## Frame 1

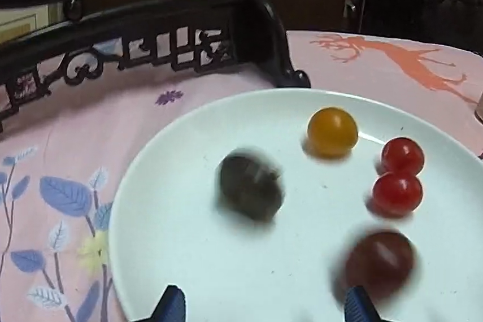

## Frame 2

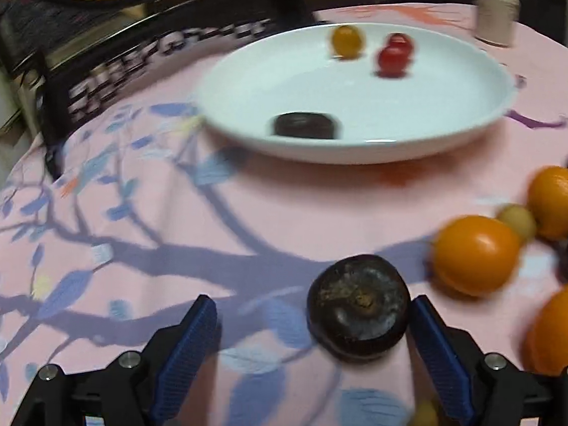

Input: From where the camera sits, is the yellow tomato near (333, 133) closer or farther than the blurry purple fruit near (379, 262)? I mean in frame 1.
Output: Farther
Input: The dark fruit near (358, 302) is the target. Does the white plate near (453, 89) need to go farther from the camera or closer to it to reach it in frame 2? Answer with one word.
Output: Closer
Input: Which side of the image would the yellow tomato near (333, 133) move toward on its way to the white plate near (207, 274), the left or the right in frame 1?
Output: Left
